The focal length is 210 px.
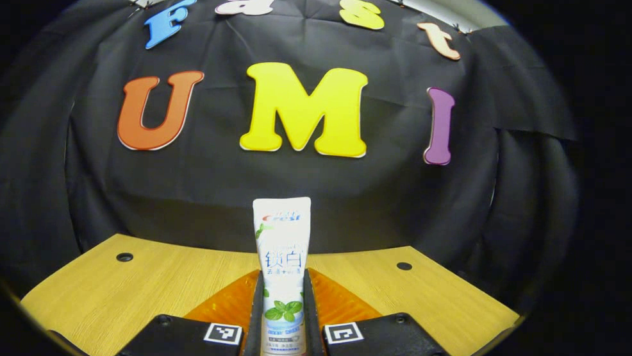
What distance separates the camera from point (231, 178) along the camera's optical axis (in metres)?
0.47

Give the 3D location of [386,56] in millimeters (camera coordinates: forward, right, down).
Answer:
(456, 211, -381)

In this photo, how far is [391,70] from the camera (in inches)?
18.33

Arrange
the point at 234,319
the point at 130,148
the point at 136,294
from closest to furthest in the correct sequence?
the point at 234,319 → the point at 136,294 → the point at 130,148

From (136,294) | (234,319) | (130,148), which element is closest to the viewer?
(234,319)

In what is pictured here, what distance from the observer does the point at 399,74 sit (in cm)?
46.8

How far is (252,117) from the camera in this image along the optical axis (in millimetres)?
449

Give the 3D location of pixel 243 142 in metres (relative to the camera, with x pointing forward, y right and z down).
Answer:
(0.450, -0.167, -0.095)

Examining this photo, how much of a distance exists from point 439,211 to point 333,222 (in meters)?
0.40

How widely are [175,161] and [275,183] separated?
0.27m

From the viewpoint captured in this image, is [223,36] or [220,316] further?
[223,36]

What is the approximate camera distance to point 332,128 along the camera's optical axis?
0.48 meters

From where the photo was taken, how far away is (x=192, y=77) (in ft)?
1.33

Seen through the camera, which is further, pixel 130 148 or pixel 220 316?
pixel 130 148

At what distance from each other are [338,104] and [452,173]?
475 mm

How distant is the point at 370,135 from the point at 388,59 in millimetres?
263

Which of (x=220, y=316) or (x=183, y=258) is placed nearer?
(x=220, y=316)

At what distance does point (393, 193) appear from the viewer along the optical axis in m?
0.56

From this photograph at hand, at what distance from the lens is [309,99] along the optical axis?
464mm

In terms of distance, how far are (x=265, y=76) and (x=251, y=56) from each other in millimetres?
83

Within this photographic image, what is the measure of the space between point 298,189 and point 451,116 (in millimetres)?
534

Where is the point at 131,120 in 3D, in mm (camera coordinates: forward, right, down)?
(377, -506, -195)

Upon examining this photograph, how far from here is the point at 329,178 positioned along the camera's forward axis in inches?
20.09
